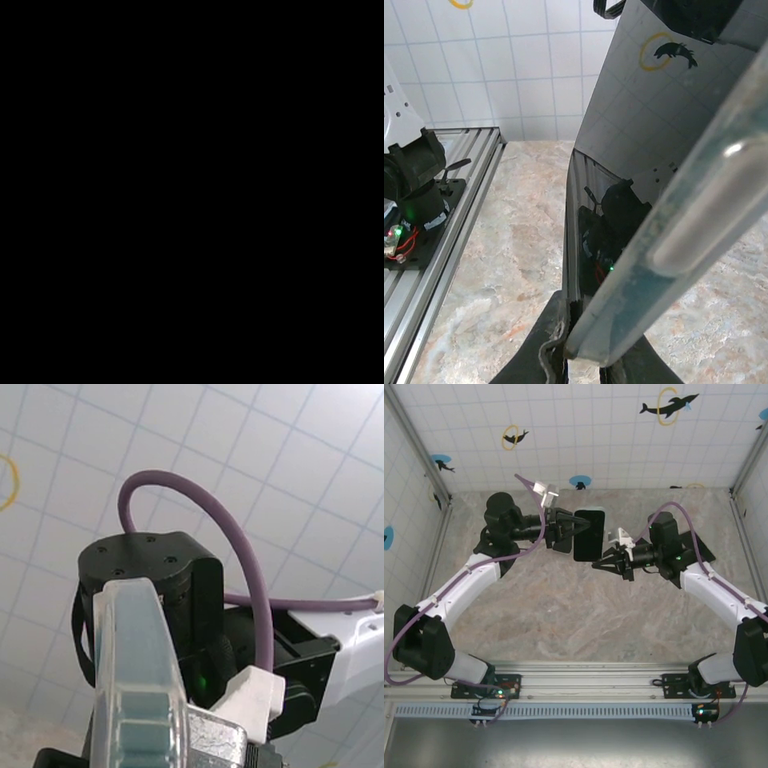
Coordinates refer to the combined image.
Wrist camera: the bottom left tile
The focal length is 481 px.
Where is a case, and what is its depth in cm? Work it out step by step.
Pixel: (137, 728)
Opposite edges: (91, 750), (187, 750)
Size in pixels = 187 - 91 = 96 px
True size ≈ 1.3 cm
Distance = focal length * true size / size in pixels = 481 * 1.3 / 96 = 6.5 cm
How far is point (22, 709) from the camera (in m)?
0.735
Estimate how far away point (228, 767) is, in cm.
15.0
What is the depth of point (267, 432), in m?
0.638
